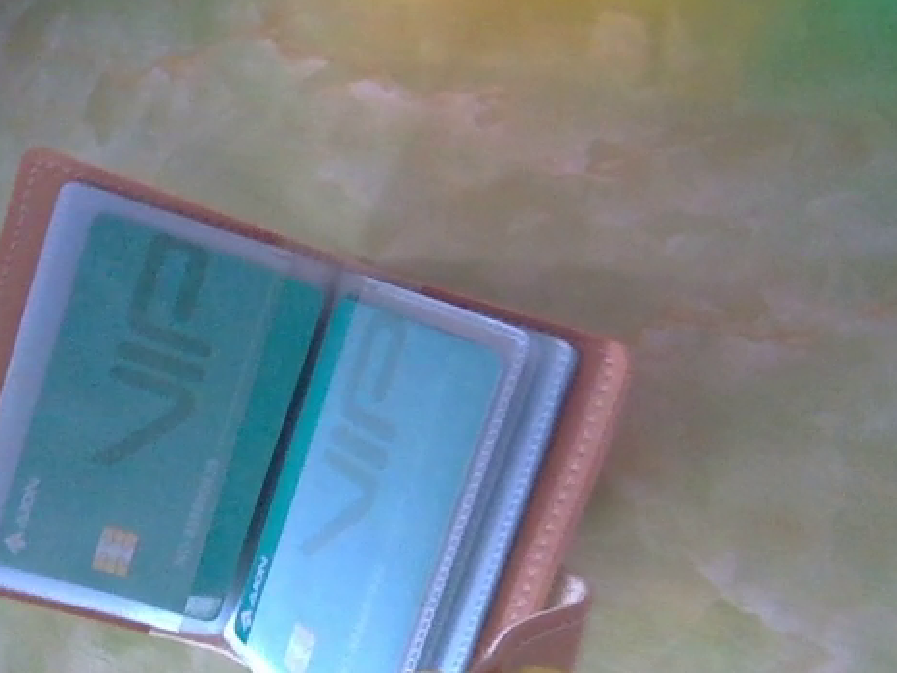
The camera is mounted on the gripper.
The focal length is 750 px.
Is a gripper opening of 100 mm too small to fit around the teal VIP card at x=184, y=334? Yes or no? no
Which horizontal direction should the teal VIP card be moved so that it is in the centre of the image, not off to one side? right
